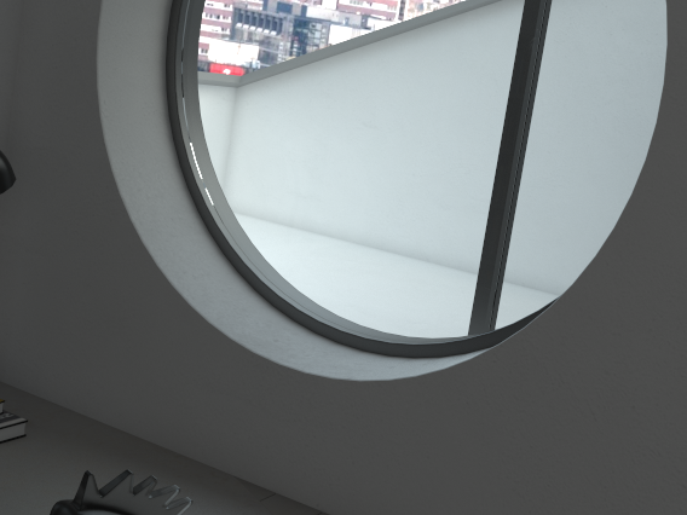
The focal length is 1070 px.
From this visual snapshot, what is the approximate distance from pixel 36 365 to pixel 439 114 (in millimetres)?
20069

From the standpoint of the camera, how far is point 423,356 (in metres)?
2.61

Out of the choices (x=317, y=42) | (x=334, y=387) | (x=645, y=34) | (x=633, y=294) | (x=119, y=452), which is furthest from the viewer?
(x=645, y=34)

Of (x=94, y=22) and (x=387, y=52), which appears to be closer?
(x=94, y=22)

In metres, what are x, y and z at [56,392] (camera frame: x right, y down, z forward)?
(-0.76, 0.36, 2.92)

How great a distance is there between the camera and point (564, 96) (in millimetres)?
38542

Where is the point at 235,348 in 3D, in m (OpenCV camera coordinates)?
(-0.26, 0.22, 2.59)

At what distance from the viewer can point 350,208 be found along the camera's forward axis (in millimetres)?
22897

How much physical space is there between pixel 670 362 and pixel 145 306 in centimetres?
132

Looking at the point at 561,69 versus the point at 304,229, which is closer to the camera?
the point at 304,229

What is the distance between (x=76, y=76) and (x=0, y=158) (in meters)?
0.35

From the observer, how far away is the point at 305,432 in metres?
2.50

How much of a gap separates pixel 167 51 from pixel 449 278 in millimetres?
19556

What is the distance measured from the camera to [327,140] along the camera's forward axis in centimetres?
2288

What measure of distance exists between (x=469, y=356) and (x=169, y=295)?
0.77 meters

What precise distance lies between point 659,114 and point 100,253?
1480 millimetres

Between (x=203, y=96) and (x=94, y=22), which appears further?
(x=203, y=96)

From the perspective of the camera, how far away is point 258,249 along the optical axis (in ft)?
72.8

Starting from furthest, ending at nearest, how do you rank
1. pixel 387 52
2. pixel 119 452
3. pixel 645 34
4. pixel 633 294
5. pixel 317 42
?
pixel 645 34, pixel 317 42, pixel 387 52, pixel 119 452, pixel 633 294

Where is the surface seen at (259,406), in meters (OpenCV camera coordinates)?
(-0.20, 0.35, 2.56)

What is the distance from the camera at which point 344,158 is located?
22872 millimetres

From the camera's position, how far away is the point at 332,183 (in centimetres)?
2291

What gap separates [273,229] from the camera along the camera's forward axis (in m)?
22.8
